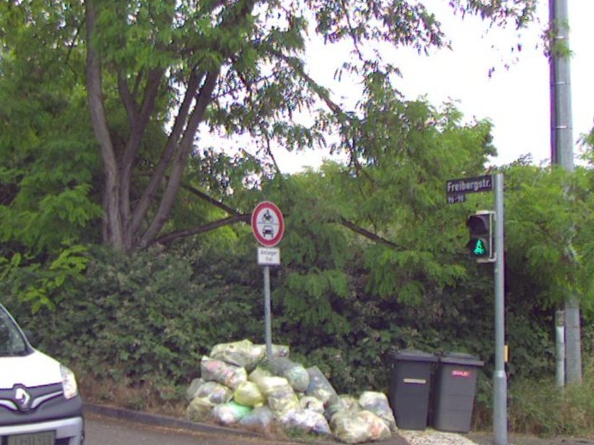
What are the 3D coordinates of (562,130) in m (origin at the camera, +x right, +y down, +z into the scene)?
(4.22, -1.39, 14.92)

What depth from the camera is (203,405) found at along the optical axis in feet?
35.5

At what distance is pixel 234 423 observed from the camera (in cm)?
1055

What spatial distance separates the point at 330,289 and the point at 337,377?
1.41 m

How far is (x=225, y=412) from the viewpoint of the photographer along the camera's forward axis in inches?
418

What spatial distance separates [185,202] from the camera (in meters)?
15.9

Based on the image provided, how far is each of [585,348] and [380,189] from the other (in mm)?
6605

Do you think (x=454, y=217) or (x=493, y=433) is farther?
(x=454, y=217)

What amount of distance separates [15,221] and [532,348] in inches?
341

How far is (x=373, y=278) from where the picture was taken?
1269 centimetres

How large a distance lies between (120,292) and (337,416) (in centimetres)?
374

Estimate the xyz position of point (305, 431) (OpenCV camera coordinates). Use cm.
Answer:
(10, 248, 1040)

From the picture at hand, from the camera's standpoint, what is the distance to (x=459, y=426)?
11.9 m

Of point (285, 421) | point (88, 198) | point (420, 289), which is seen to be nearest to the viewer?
point (285, 421)

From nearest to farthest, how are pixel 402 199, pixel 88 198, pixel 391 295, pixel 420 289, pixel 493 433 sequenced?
pixel 493 433 → pixel 402 199 → pixel 391 295 → pixel 420 289 → pixel 88 198

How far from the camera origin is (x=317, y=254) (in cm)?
1268

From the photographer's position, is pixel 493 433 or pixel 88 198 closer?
pixel 493 433

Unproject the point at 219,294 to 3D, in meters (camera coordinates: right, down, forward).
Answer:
(-1.20, 1.05, 13.01)

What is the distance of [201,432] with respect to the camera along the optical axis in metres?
10.3

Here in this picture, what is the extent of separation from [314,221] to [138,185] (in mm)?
3098

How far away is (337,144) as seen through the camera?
14.9 metres

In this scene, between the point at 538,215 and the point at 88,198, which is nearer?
the point at 538,215

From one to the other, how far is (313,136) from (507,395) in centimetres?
457
